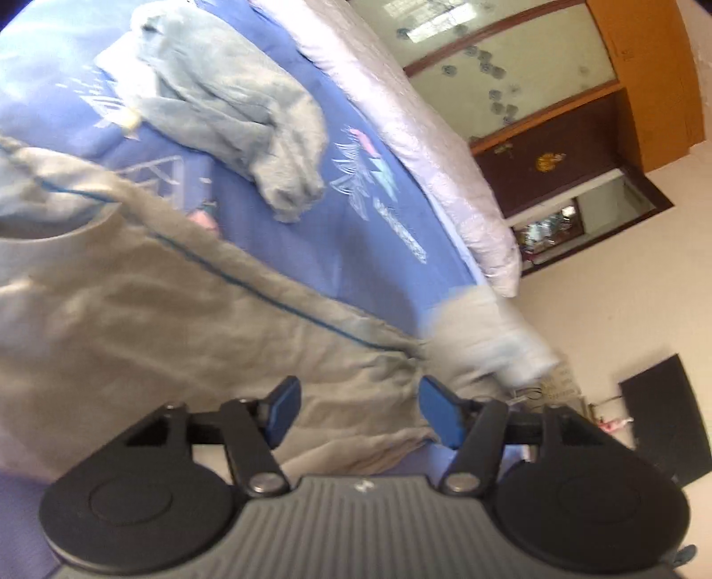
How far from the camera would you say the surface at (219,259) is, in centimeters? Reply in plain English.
The distance between the lens and the surface at (219,259) is 19 centimeters.

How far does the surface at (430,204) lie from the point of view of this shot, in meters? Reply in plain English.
The range from the camera to the surface at (430,204) is 0.85 meters.

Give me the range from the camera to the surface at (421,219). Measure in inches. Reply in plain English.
The surface at (421,219) lies at roughly 29 inches from the camera.

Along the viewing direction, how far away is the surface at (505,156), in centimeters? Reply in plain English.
Seen from the camera, the surface at (505,156) lies at a depth of 211 centimeters.

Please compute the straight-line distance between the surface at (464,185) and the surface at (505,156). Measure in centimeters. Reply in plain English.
The estimated distance from the surface at (505,156) to the surface at (464,185) is 153 centimeters.

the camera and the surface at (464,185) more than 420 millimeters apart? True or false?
true

